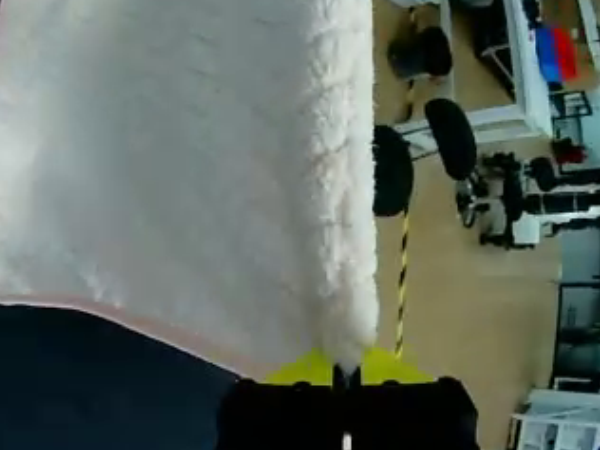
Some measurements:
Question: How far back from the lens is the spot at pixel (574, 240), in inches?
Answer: 143.5in, roughly.

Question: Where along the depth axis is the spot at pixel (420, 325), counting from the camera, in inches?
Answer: Looks like 75.9in.

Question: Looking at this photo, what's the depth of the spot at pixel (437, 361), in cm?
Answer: The spot at pixel (437, 361) sits about 202.6cm away.

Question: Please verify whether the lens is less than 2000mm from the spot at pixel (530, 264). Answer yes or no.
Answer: No

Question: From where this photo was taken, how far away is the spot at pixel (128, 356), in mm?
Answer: I'd say 362mm.

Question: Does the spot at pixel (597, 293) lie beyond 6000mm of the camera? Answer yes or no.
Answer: No

